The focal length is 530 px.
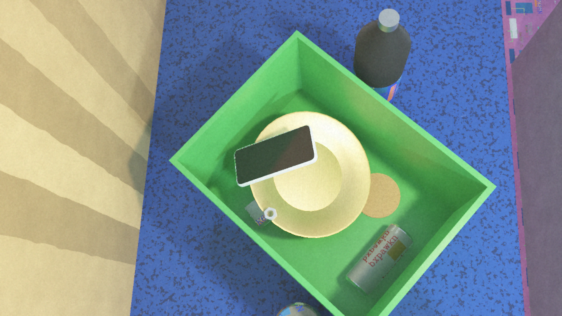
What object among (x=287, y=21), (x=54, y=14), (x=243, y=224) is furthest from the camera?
(x=287, y=21)

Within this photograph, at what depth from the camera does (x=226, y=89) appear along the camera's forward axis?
1.108 meters

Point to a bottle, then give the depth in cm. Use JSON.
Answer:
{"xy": [382, 54], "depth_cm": 82.4}

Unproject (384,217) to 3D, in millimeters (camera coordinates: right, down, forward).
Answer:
(195, 113, 1008)

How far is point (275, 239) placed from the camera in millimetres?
1012

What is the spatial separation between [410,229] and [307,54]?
1.238 ft

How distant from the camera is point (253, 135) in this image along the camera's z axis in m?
1.048

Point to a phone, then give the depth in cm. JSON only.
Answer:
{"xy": [275, 155], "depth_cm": 90.4}

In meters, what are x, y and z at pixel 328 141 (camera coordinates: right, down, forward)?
(0.090, -0.031, 1.002)

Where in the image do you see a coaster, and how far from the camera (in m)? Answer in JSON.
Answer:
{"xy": [381, 197], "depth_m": 1.015}

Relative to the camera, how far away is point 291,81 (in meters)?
1.011

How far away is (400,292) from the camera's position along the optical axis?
761 millimetres

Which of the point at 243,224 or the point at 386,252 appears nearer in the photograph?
the point at 243,224

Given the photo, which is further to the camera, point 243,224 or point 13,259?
point 243,224

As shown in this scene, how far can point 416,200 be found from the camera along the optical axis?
1.012 m

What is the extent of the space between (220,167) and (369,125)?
0.295 m

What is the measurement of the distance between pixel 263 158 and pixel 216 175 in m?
0.165

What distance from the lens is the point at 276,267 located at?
3.284 feet

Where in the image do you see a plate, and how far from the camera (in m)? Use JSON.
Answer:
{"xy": [319, 184], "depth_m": 0.982}

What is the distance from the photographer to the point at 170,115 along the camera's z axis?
1.102 metres

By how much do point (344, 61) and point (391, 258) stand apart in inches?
16.34
